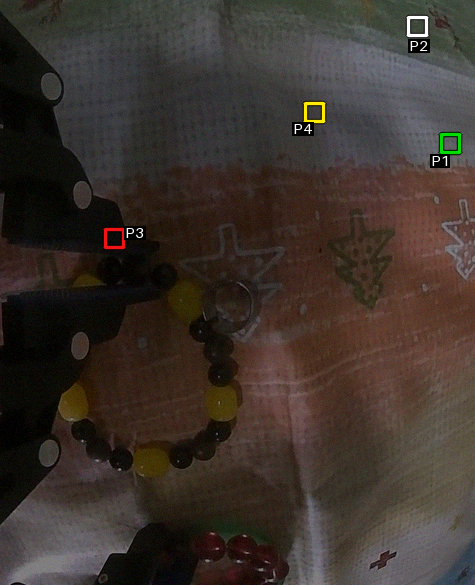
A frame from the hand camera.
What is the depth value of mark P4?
In camera coordinates, mark P4 has a depth of 0.128 meters.
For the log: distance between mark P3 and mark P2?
The straight-line distance between mark P3 and mark P2 is 0.205 meters.
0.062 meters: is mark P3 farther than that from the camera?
Yep
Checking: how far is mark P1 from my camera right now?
The camera sees mark P1 at a depth of 0.148 meters.
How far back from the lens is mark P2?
From the viewpoint of this photo, mark P2 is 0.140 meters away.
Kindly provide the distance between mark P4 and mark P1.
The segment joining mark P4 and mark P1 has a length of 0.084 meters.
